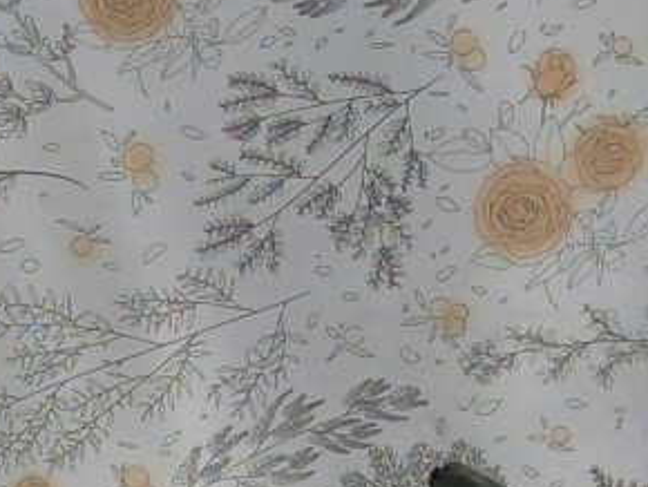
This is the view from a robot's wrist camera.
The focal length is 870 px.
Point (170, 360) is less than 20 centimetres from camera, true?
no

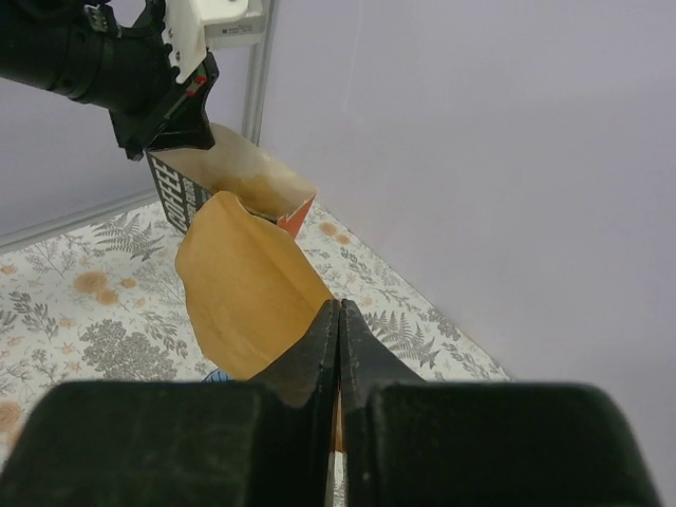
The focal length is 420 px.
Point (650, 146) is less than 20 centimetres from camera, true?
no

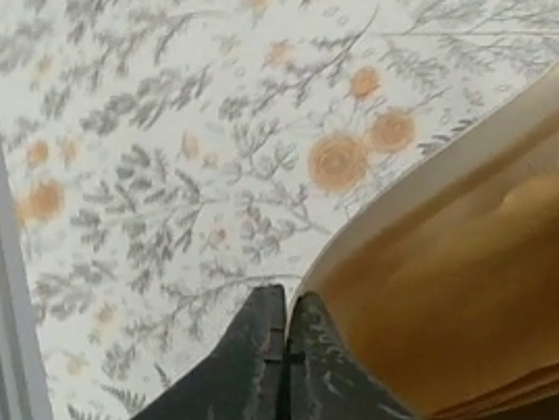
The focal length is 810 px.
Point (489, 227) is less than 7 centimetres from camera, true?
no

